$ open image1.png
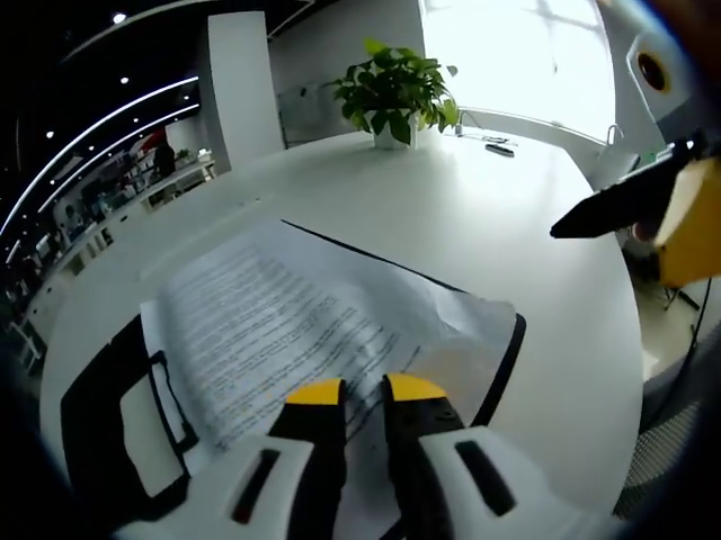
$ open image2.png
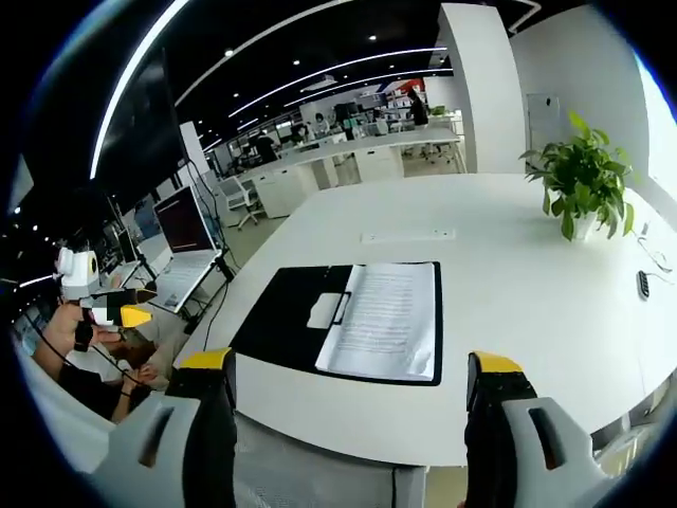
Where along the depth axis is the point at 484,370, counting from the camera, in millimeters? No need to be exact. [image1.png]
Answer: 112
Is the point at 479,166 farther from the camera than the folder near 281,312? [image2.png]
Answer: Yes.
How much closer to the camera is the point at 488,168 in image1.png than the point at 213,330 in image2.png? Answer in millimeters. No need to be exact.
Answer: 94
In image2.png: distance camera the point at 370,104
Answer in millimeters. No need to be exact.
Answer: 4215
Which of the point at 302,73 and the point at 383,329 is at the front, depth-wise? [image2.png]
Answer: point at 383,329
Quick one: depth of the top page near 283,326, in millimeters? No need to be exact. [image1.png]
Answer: 155
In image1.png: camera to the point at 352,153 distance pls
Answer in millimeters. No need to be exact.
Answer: 651
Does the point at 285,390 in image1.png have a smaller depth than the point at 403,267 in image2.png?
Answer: Yes.
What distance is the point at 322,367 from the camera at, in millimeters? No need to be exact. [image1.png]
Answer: 128
